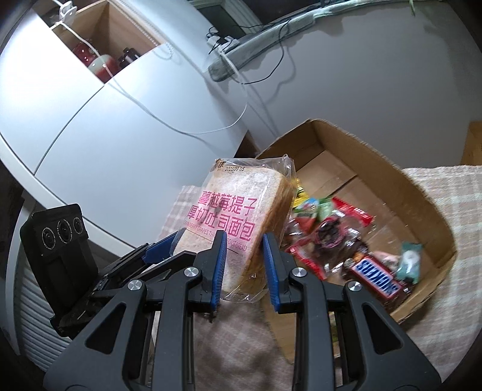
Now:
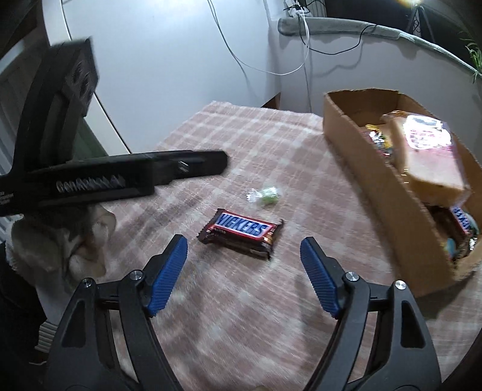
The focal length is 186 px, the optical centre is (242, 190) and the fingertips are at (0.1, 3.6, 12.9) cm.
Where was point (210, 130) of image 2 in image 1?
[183, 223]
